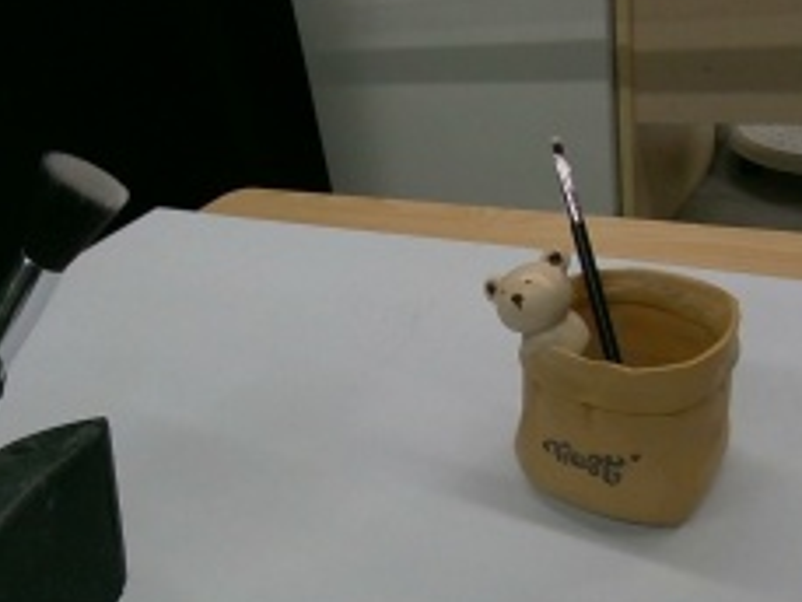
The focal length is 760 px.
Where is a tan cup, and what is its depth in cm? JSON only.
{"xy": [625, 425], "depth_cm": 26.5}
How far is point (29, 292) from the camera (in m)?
0.23
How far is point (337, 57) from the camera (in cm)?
174.3
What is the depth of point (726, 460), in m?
0.32
